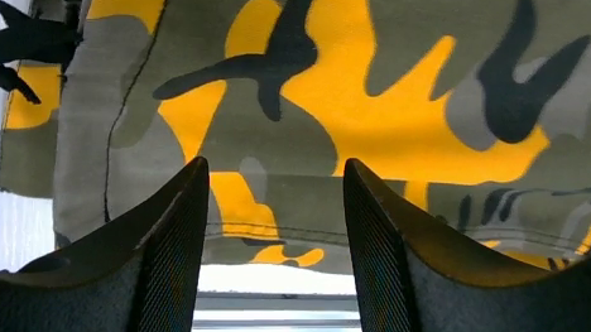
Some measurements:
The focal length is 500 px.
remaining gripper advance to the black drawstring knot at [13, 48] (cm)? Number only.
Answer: 5.0
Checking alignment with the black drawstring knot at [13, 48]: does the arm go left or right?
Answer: left
